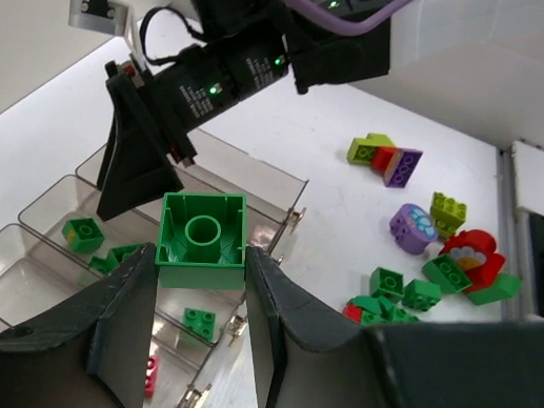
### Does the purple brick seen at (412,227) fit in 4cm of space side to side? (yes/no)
No

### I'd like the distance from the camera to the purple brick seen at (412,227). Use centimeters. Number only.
52.6

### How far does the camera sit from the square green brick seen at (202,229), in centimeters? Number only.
15.9

